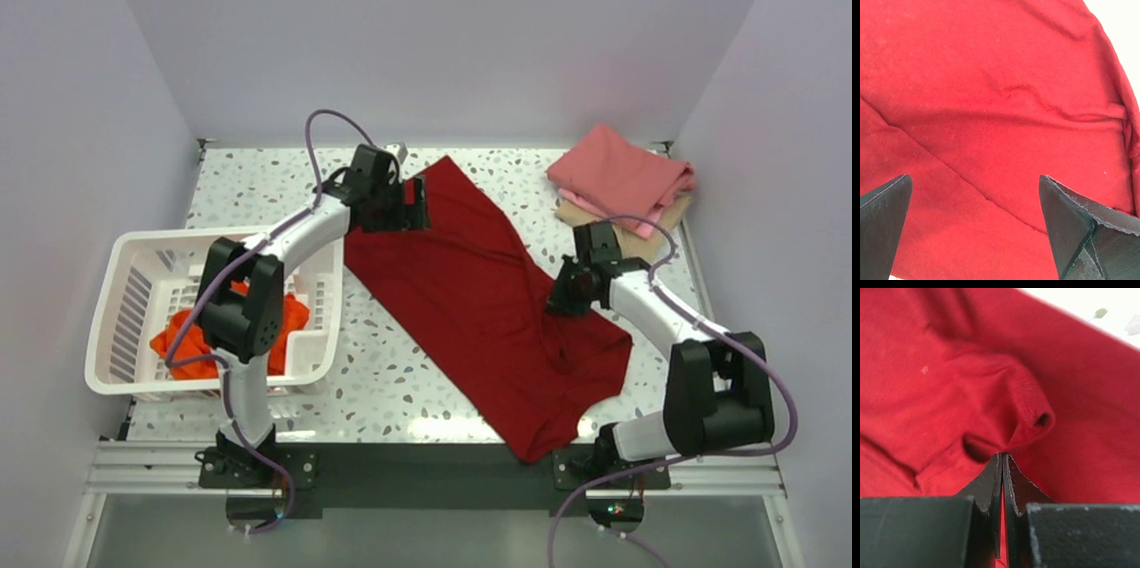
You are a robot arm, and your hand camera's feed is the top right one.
[request] Would you say the cloth at (x=988, y=105) is less than 20 cm from the gripper's fingertips? (Y/N)
[reply] Y
